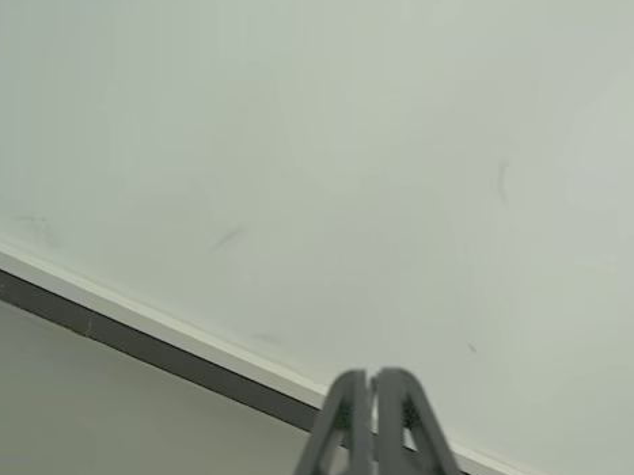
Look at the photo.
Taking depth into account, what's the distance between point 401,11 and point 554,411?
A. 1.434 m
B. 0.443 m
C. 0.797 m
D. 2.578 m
B
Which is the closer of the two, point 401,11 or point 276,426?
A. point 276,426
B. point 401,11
B
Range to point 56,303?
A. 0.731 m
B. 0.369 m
A
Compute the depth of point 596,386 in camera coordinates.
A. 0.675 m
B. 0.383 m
A
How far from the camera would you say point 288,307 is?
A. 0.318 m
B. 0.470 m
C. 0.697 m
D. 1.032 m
C
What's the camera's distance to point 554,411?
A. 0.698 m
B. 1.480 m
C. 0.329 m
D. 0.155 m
A
